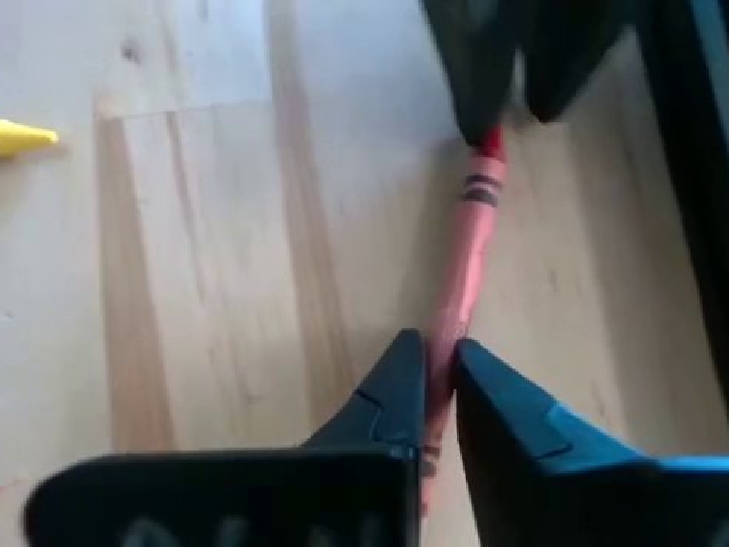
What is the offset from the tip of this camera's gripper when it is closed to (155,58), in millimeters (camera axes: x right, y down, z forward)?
(-64, -65, 2)

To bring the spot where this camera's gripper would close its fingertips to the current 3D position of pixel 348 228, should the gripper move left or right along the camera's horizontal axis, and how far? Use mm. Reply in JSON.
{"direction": "left", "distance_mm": 22}

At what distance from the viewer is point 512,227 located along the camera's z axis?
4.10 inches

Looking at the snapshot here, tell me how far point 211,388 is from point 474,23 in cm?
8.7

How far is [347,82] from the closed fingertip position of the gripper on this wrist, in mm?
64

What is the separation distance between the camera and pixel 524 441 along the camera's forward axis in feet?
0.205

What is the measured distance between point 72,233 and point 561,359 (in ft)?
0.345

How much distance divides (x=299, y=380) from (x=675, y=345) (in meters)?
0.080

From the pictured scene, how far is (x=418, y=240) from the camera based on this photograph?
0.104 m

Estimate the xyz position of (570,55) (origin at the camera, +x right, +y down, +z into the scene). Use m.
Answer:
(0.041, -0.043, 0.094)

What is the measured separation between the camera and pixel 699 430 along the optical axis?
9.8 centimetres

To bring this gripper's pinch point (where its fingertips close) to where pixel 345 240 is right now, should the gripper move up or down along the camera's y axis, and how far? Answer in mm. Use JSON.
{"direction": "up", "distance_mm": 25}

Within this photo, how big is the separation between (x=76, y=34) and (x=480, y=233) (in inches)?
3.83

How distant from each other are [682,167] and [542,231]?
0.118 feet

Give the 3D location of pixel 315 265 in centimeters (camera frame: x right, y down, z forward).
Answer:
(-1.0, -0.2, 10.4)

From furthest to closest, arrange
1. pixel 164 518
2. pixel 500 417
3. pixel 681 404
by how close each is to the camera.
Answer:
pixel 681 404, pixel 500 417, pixel 164 518

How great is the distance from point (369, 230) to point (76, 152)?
6.4 cm

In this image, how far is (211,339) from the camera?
0.103 m

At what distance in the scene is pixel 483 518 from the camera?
7.8 centimetres

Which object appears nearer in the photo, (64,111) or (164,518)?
(164,518)

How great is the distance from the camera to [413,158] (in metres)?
0.106

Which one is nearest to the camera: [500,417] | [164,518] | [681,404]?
[164,518]

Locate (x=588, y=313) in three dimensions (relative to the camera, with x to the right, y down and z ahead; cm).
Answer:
(4.8, 0.9, 10.2)

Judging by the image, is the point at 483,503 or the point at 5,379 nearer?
the point at 483,503

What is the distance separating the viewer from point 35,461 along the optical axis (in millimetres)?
102

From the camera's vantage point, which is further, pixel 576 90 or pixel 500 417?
pixel 576 90

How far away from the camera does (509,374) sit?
0.084 meters
